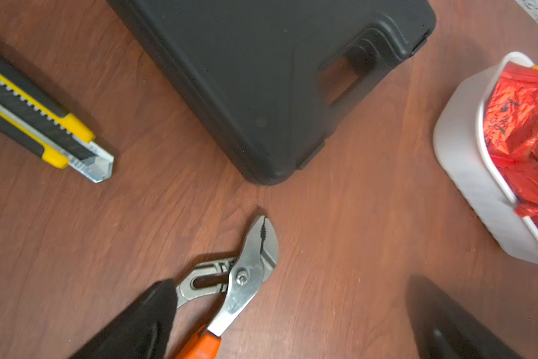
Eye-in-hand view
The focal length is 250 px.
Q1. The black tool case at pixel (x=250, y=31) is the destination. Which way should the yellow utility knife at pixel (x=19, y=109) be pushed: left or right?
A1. right

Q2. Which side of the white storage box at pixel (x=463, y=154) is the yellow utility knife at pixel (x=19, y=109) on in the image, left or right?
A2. left

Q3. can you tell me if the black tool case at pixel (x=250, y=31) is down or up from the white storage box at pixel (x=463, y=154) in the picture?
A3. up

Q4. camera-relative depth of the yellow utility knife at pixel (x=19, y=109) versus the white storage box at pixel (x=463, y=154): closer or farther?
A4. closer

